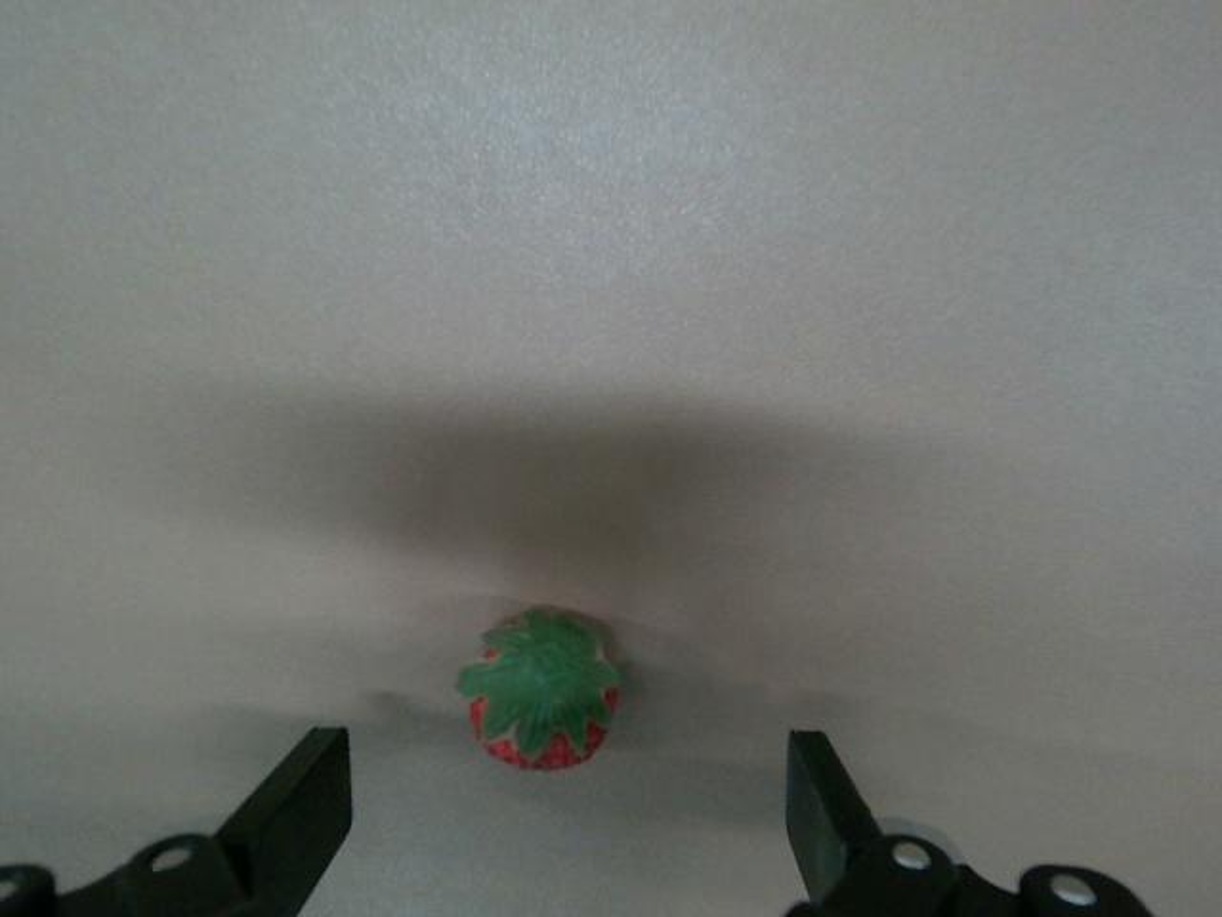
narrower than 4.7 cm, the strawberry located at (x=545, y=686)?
yes

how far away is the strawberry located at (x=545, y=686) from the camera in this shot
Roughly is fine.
14 cm, roughly.

